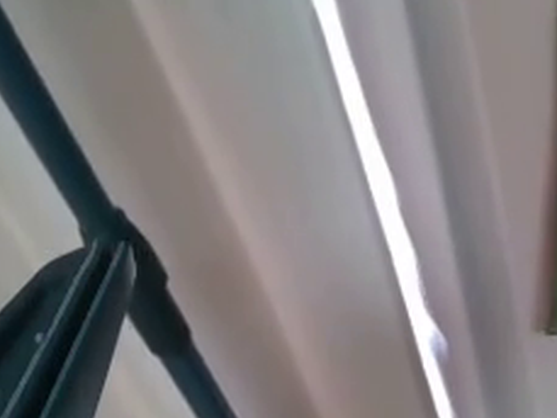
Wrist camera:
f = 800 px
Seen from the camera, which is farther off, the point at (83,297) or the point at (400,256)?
The point at (400,256)
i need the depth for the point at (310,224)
26.3 inches
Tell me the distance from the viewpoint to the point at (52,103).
14.6 inches
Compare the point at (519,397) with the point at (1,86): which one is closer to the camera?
The point at (1,86)
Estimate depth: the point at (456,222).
25.4 inches
